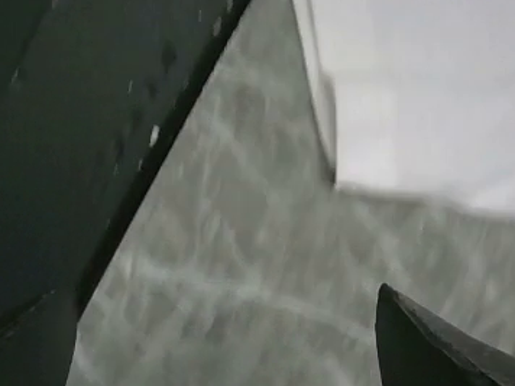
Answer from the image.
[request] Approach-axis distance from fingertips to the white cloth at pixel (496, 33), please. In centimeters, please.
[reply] 13.8
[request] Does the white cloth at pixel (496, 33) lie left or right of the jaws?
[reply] right
